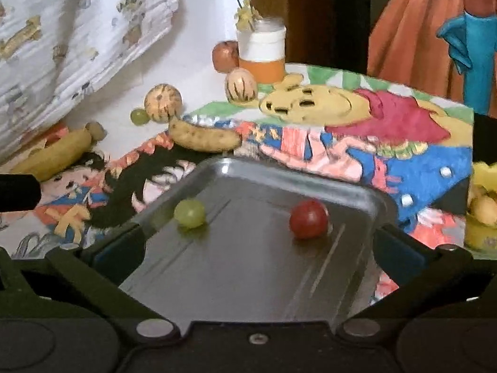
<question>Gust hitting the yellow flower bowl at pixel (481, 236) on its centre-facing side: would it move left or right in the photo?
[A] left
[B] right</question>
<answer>[B]</answer>
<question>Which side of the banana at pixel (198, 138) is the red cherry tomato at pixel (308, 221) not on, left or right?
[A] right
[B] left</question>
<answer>[B]</answer>
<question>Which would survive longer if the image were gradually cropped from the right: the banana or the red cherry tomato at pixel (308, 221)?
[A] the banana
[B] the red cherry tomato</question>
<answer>[A]</answer>
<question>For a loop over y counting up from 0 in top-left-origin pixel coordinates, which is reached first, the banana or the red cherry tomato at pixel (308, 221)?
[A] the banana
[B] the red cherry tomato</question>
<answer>[A]</answer>
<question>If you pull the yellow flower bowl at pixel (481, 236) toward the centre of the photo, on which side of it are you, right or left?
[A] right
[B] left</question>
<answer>[B]</answer>
